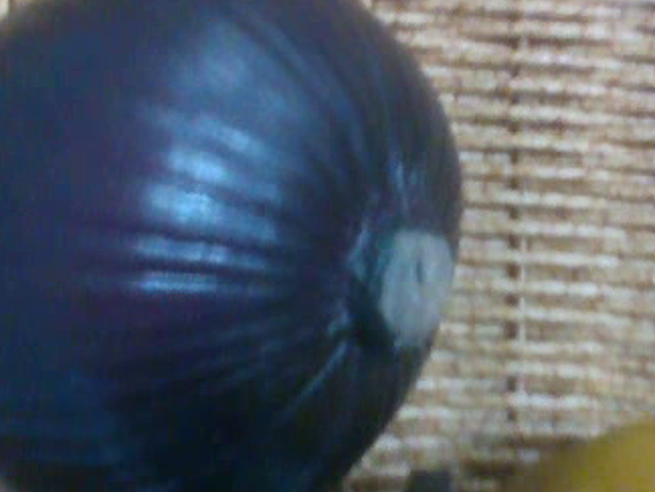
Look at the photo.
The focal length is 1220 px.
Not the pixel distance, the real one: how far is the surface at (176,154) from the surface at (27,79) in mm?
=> 21 mm
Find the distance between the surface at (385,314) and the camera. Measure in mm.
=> 155 mm
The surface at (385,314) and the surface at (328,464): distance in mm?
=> 24 mm
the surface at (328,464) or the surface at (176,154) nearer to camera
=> the surface at (176,154)
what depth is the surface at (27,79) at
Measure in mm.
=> 146 mm
